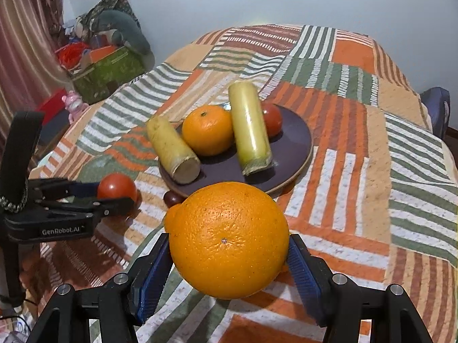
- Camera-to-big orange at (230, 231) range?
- 3.8 inches
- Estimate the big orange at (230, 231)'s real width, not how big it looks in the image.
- 2.4 inches
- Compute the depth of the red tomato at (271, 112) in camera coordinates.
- 9.6 inches
